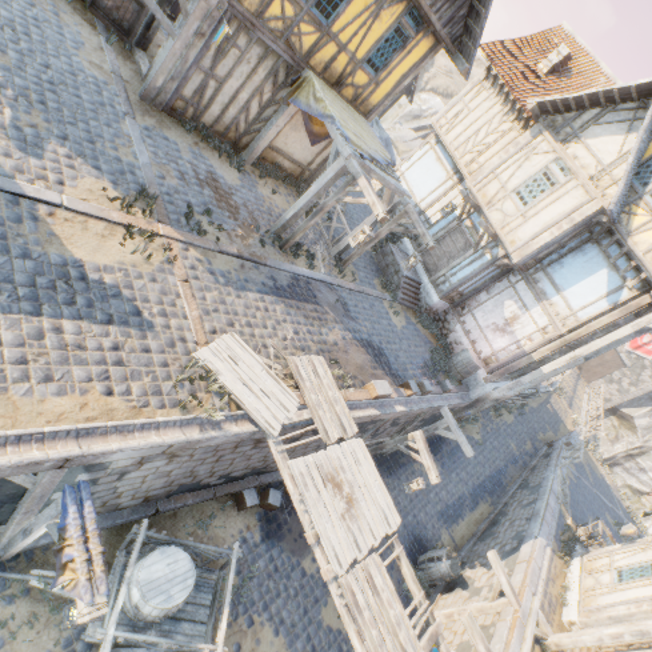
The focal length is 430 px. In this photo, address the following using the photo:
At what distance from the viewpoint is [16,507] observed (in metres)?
5.92

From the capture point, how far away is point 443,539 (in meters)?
15.7

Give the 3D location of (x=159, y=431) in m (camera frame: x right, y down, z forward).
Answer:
(-2.47, 1.58, 6.21)

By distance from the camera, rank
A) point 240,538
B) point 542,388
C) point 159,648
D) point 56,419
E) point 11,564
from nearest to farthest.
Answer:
point 56,419, point 159,648, point 11,564, point 240,538, point 542,388

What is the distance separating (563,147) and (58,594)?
18.4 metres

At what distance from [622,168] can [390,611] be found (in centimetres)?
1461

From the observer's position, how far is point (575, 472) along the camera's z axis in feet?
73.6

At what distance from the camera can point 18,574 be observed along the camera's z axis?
6.47 metres

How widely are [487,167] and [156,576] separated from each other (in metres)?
16.7

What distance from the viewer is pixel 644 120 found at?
516 inches

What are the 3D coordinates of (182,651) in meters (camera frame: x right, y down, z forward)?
(-2.43, 5.49, 6.75)

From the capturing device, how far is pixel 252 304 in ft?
31.6

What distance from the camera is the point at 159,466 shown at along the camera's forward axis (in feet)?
23.8

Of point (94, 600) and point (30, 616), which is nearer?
point (94, 600)

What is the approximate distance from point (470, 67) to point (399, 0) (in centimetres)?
276

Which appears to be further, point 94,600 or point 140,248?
point 140,248

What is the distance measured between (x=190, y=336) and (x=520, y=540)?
44.7ft

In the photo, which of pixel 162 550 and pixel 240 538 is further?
pixel 240 538

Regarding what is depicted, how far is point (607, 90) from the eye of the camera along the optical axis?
13910mm

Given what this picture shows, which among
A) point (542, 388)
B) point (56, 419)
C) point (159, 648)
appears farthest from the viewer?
point (542, 388)

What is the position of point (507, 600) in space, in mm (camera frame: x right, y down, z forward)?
(4836, 7351, 10798)

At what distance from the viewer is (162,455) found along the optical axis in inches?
275

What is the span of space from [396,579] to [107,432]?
11.1m
